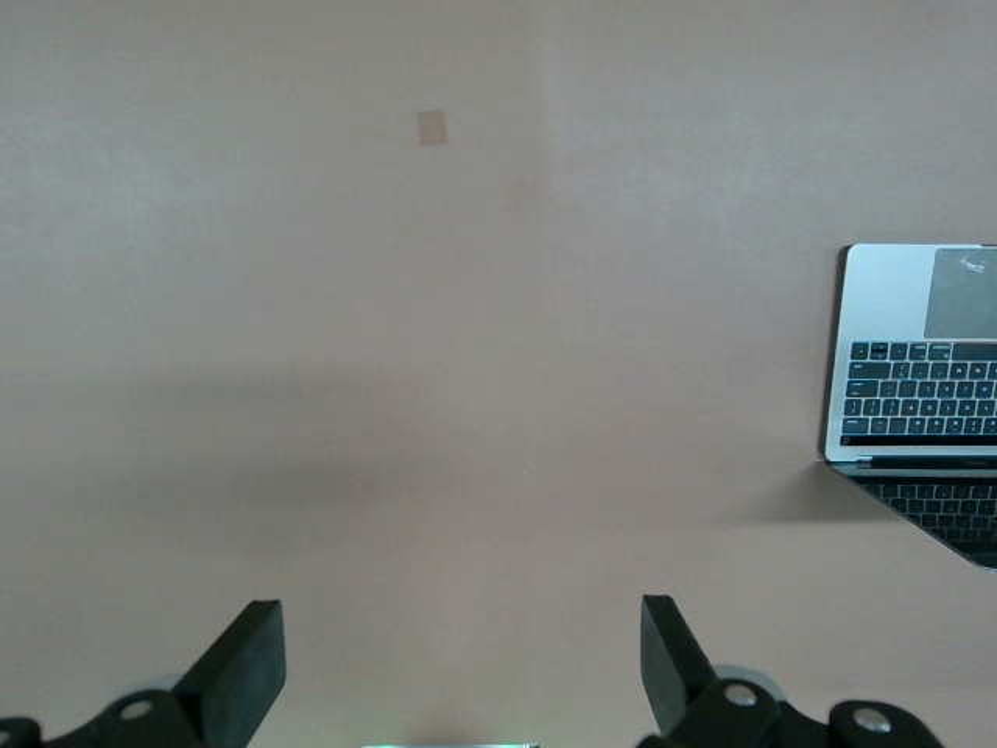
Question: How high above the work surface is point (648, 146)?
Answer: 0.0 centimetres

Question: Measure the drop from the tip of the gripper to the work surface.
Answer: 41.9 centimetres

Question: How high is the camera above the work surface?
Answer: 56.8 centimetres

